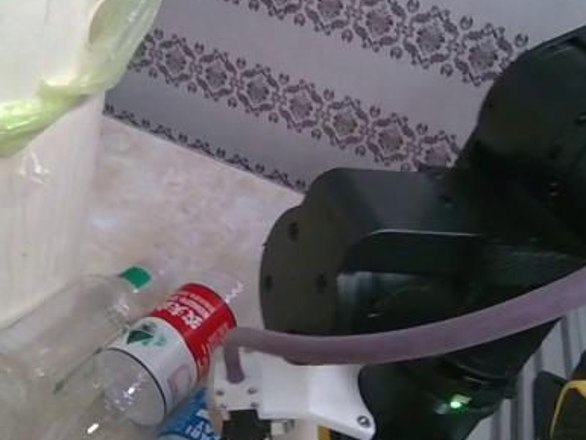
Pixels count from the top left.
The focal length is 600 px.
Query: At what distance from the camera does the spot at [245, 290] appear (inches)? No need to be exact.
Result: approximately 22 in
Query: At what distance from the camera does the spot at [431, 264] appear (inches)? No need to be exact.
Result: approximately 8 in
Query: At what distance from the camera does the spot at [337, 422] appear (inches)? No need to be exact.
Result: approximately 11 in
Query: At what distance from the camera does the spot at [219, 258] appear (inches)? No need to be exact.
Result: approximately 23 in
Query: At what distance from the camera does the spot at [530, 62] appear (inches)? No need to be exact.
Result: approximately 9 in
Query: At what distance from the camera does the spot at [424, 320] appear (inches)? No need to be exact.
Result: approximately 8 in
